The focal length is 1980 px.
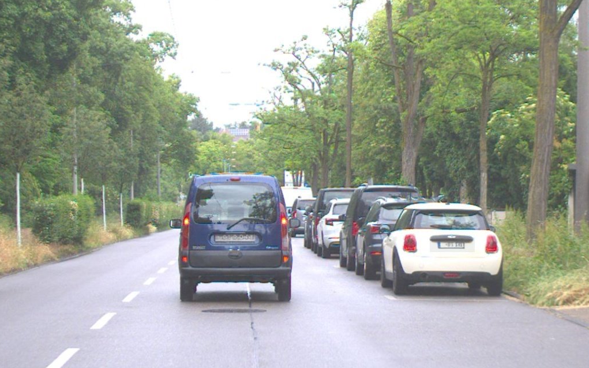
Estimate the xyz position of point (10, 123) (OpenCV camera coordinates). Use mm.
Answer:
(-5894, -1237, 40925)

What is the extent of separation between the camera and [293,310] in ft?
84.8

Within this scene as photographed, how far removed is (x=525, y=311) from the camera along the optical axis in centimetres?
2664

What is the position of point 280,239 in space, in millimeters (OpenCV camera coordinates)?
(-192, 765, 27368)

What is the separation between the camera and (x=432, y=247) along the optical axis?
30660mm

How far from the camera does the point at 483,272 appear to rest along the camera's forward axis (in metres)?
30.6

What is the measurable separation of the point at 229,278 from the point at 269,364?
9690 millimetres

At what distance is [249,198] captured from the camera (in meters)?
27.4

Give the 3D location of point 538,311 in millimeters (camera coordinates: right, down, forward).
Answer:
(3284, 1704, 26608)

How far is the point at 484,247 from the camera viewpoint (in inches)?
1199

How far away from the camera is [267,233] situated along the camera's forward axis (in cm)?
2718

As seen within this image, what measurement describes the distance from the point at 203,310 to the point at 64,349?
6.34 metres

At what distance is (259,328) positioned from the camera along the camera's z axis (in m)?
22.3

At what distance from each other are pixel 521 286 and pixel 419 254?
2.07 metres

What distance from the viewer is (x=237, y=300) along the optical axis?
92.2 feet
